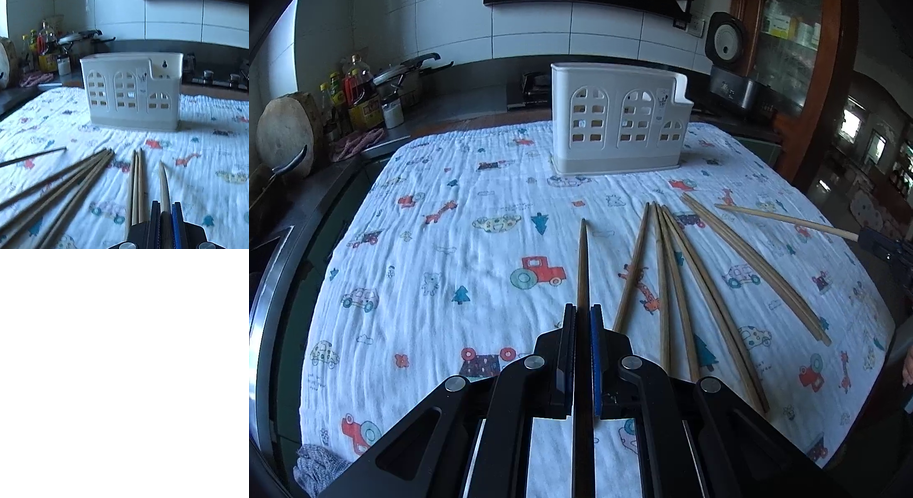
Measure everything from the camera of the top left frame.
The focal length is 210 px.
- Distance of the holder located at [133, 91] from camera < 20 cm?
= No.
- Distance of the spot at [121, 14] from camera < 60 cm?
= No.
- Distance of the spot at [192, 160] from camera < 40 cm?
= Yes.
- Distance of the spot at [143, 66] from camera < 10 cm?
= No.
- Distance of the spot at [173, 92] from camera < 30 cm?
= No.
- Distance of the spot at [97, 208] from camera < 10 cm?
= No.
